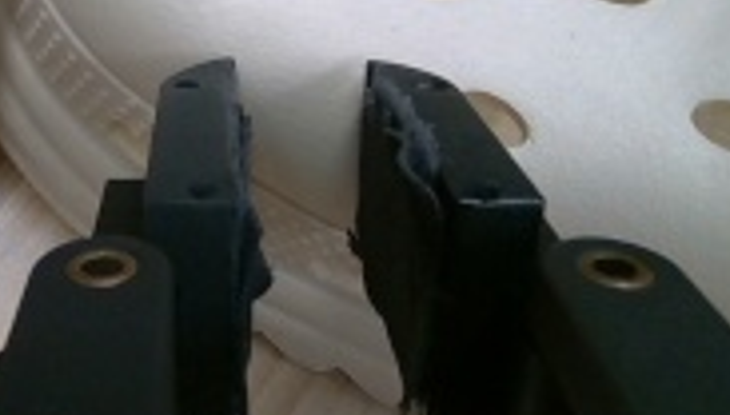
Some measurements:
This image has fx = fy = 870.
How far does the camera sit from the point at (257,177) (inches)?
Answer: Approx. 3.9 inches
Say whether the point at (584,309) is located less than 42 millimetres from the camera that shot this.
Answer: No
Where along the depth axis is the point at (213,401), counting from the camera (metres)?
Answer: Approx. 0.079 metres
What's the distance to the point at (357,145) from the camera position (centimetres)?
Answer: Approx. 9.7 centimetres
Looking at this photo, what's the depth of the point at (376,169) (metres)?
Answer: Approx. 0.090 metres
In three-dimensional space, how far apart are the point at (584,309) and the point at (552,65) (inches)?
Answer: Approx. 1.4 inches
